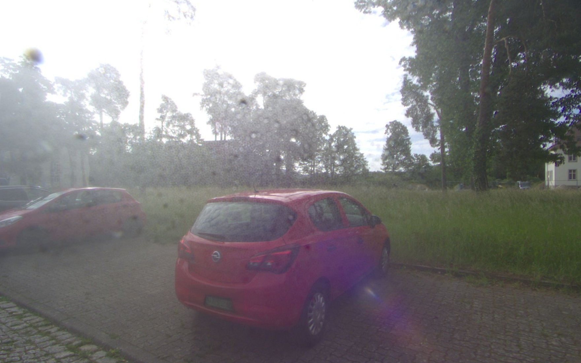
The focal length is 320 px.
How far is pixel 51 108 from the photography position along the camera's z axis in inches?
1815

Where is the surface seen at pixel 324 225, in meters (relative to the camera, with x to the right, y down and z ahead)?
(0.37, 0.48, 3.64)

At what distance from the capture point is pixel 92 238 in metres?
9.23

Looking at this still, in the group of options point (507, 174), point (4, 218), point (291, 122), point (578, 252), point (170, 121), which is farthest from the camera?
point (170, 121)

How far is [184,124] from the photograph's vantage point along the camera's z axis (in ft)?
237

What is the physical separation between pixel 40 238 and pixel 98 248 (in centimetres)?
132

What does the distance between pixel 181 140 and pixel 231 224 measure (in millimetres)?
76476

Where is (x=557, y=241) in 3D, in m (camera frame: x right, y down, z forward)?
(4.44, 0.96, 5.54)

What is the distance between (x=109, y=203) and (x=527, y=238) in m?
9.81

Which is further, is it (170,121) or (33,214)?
(170,121)

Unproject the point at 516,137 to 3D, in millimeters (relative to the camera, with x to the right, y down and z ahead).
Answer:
(11819, -2243, 17420)

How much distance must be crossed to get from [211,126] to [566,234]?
54349mm

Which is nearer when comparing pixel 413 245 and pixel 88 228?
pixel 413 245

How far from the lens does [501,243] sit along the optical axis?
569cm

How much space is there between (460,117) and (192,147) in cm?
5650

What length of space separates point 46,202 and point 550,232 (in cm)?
1047

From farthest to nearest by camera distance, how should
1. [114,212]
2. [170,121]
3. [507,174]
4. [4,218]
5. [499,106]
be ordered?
[170,121] → [499,106] → [507,174] → [114,212] → [4,218]

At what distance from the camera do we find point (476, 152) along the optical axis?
71.6 ft

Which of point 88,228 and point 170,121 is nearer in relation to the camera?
point 88,228

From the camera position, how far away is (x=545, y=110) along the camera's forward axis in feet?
54.7

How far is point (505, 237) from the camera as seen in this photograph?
19.7 feet

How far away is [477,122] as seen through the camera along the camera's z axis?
23564 mm

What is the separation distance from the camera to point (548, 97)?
56.7 ft
